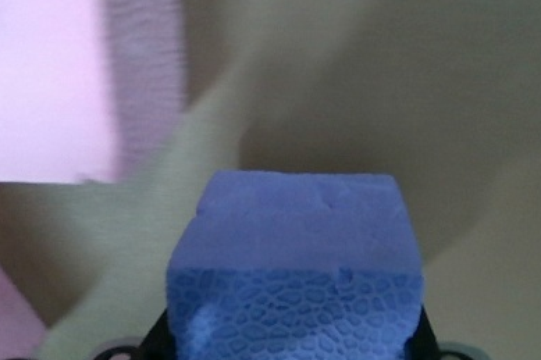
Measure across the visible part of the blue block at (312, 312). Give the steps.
Actual size ~ 5.7 cm
Opposite edges: (168, 312), (419, 312)
Size in pixels = 419 - 168 = 251 px
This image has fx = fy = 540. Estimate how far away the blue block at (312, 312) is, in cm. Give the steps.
Distance = focal length * actual size / size in pixels = 540 * 5.7 / 251 = 12.3 cm
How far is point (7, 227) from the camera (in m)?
0.196
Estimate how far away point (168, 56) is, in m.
0.165
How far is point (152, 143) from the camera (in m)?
0.152
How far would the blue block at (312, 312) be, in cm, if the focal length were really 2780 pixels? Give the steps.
Distance = focal length * actual size / size in pixels = 2780 * 5.7 / 251 = 63.1 cm
